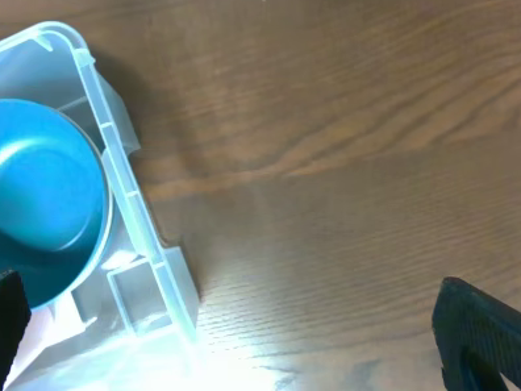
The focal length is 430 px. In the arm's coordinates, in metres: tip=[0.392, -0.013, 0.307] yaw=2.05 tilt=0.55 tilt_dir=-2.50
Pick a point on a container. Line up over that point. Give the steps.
Container: pixel (124, 338)
Going straight down, the gripper lands at: (256, 226)
Offset right in the picture: about -0.127 m
Offset up in the picture: about -0.110 m
Picture right, in the arm's axes = (cos(yaw), sin(yaw)) = (cos(2.05), sin(2.05)) = (-0.461, 0.887)
Picture up, in the arm's axes = (-sin(yaw), cos(yaw)) = (-0.887, -0.461)
Move = offset right * picture right + offset up * picture up = -0.127 * (-0.461, 0.887) + (-0.110) * (-0.887, -0.461) = (0.156, -0.062) m
Target = tip + move = (0.392, -0.013) + (0.156, -0.062) = (0.548, -0.075) m
Length of the move = sqrt(0.156^2 + (-0.062)^2) = 0.168 m
Lined up before moving (within 0.02 m)? 0.168 >= 0.02, so no
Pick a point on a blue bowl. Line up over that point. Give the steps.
Blue bowl: pixel (9, 195)
Going straight down, the gripper lands at: (256, 226)
Offset right in the picture: about -0.229 m
Offset up in the picture: about 0.026 m
Picture right, in the arm's axes = (cos(yaw), sin(yaw)) = (cos(2.05), sin(2.05)) = (-0.461, 0.887)
Picture up, in the arm's axes = (-sin(yaw), cos(yaw)) = (-0.887, -0.461)
Move = offset right * picture right + offset up * picture up = -0.229 * (-0.461, 0.887) + 0.026 * (-0.887, -0.461) = (0.083, -0.215) m
Target = tip + move = (0.392, -0.013) + (0.083, -0.215) = (0.475, -0.228) m
Length of the move = sqrt(0.083^2 + (-0.215)^2) = 0.230 m
Lined up before moving (within 0.02 m)? 0.230 >= 0.02, so no
